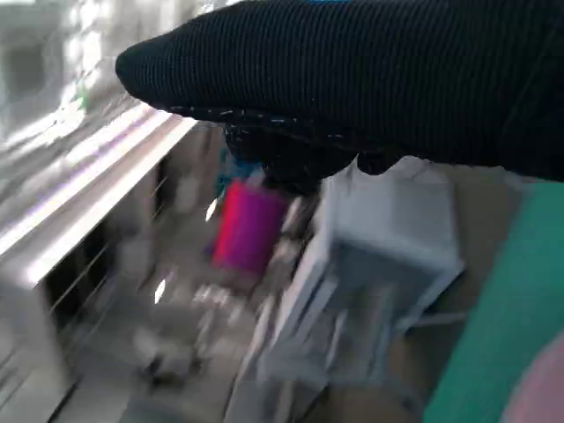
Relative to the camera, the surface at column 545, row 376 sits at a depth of 24 cm.
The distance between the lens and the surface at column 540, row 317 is 30 cm.
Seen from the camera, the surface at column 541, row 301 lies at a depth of 30 cm.
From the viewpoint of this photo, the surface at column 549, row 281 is 30 cm away.
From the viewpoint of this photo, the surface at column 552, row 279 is 30 cm away.
